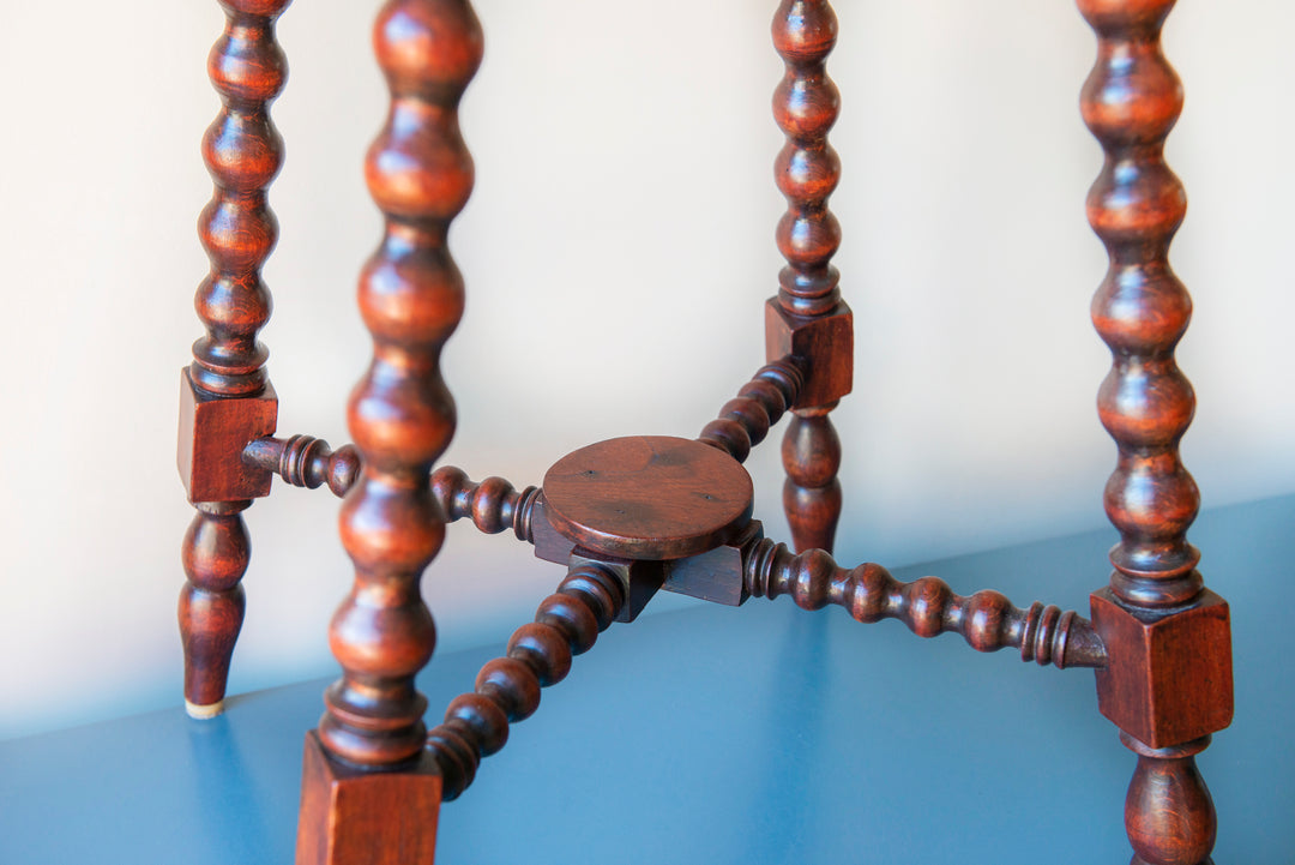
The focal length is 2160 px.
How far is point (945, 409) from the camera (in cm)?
118.0
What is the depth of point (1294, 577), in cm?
113.3
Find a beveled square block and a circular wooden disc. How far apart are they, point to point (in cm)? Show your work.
Beveled square block: at (1164, 670), depth ≈ 78.3 cm
Circular wooden disc: at (648, 498), depth ≈ 86.6 cm
Offset in the image plane ≈ 19.6 cm
Depth offset = 86.6 - 78.3 = 8.3 cm
Total distance = √(offset in the image plane² + depth offset²) = √(19.6² + 8.3²) = 21.3 cm
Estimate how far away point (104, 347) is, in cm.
95.3
